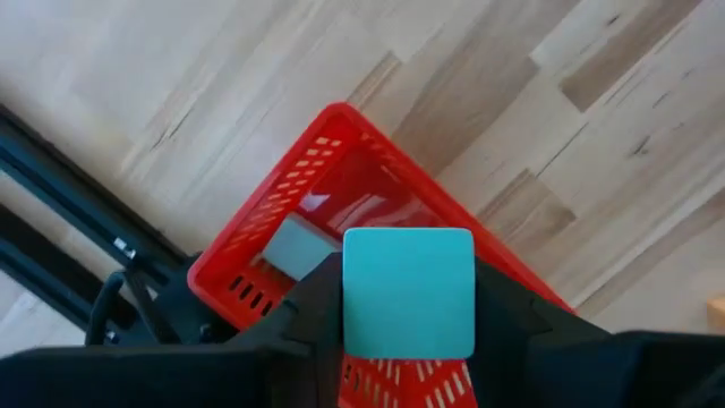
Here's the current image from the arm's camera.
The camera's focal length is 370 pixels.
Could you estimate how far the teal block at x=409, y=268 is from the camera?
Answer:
3.3 inches.
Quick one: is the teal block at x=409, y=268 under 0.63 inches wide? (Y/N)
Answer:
N.
